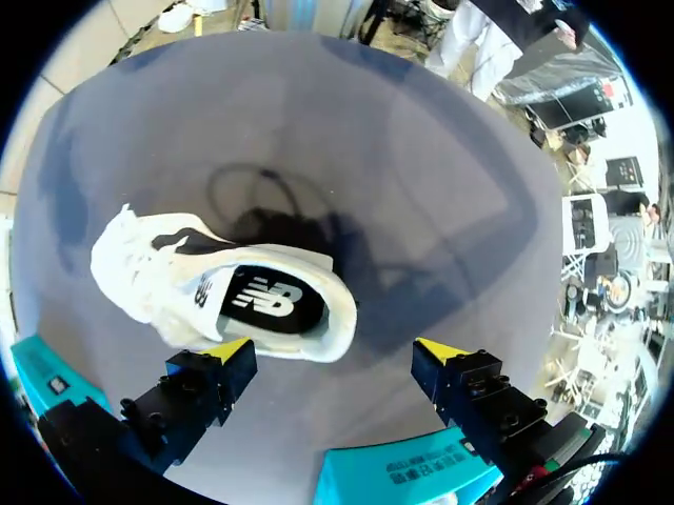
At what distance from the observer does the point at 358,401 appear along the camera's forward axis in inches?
9.90

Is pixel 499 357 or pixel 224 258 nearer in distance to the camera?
pixel 224 258

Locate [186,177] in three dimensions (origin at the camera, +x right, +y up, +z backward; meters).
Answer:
(-0.168, 0.091, -0.200)

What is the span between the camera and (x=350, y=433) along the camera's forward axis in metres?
0.252

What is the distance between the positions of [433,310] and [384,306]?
7.3 centimetres

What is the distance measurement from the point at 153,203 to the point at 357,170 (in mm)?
246

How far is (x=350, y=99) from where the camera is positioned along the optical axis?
0.765ft

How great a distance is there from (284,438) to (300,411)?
0.062m

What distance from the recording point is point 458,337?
280 mm

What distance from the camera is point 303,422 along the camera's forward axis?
0.238m

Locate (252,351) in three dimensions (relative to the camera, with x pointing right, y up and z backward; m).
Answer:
(-0.042, -0.048, -0.100)

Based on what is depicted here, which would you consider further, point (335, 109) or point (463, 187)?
point (463, 187)

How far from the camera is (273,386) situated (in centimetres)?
22.9

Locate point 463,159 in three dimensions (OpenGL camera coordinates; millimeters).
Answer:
(194, 149, -272)

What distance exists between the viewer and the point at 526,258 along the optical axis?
31.4 cm

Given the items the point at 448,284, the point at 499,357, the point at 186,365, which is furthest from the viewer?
the point at 499,357

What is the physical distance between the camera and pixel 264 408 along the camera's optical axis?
227 millimetres

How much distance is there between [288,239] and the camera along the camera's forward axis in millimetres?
227

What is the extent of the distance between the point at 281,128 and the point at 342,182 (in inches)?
3.79

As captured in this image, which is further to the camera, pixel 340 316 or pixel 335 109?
pixel 335 109

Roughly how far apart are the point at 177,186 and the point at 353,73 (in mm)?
274

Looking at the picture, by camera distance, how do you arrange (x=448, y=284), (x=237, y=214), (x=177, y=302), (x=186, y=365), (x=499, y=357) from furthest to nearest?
(x=499, y=357) → (x=448, y=284) → (x=237, y=214) → (x=177, y=302) → (x=186, y=365)

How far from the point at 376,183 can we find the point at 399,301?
142mm
